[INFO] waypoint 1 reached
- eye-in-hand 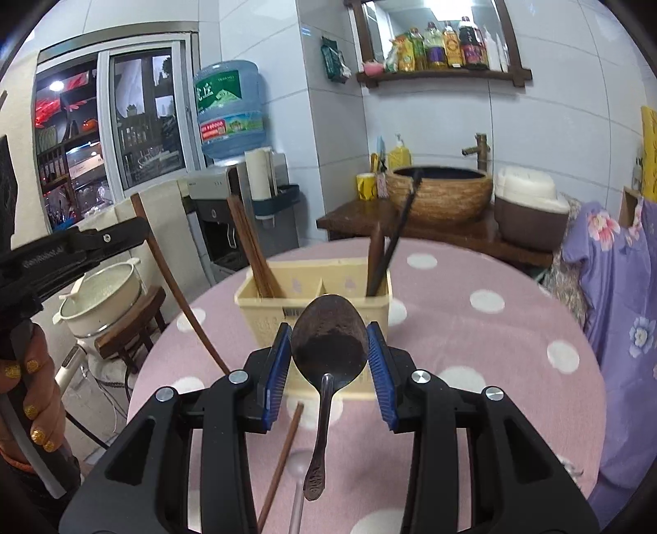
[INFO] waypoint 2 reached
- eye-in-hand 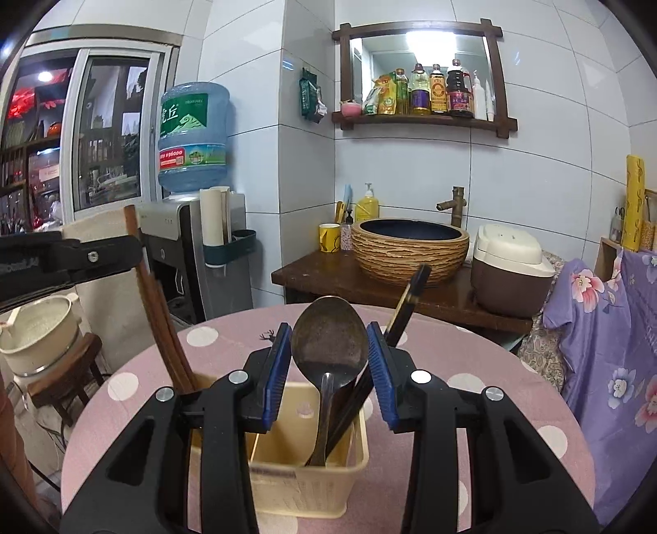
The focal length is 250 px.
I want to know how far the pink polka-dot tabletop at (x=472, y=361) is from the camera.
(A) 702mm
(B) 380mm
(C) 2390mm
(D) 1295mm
B
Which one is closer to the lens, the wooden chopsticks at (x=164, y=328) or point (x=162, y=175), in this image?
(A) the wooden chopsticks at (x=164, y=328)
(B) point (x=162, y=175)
A
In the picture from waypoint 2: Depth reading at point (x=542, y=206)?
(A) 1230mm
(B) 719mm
B
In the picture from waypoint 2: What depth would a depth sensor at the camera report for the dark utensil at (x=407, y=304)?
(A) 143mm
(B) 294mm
A
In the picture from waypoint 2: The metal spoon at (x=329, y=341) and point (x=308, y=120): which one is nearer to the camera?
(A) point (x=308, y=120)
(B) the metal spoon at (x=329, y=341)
B
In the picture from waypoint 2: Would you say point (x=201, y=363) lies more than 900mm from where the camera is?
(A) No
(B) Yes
A
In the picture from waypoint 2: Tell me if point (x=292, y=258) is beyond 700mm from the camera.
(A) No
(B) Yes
B
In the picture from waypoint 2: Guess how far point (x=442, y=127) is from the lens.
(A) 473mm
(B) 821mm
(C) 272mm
B
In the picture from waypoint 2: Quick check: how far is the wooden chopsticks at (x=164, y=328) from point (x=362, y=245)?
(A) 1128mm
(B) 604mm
B
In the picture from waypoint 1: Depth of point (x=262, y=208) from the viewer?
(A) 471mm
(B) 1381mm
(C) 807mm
C
